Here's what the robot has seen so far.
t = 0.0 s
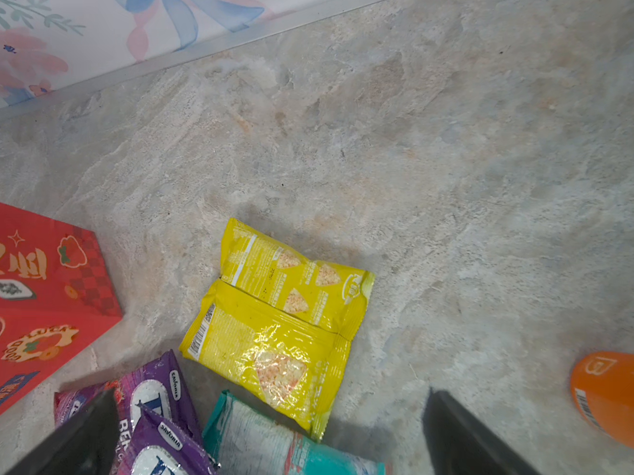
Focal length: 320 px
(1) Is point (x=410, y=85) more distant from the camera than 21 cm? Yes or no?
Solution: yes
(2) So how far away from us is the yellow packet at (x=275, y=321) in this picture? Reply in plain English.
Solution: I'd estimate 26.4 cm.
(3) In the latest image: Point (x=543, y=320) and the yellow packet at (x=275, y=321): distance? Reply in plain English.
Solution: About 20.4 cm apart.
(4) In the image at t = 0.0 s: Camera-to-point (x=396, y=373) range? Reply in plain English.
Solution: Somewhere near 27.7 cm.
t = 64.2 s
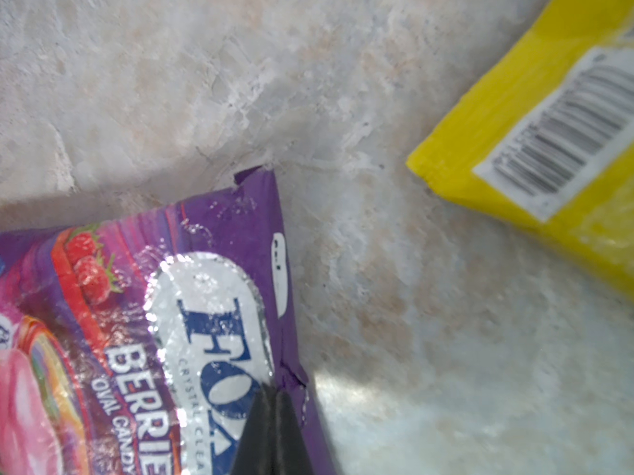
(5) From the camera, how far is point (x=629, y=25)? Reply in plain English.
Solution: Somewhere near 7.1 cm.
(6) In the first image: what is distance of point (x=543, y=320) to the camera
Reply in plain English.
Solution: It's 27.2 cm away.
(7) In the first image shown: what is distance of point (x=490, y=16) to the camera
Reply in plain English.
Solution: 33.0 cm, roughly.
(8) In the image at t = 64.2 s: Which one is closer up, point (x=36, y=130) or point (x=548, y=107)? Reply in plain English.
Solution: Point (x=548, y=107) is closer.
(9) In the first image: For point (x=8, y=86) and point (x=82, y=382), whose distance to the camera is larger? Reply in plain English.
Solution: Probably point (x=8, y=86).
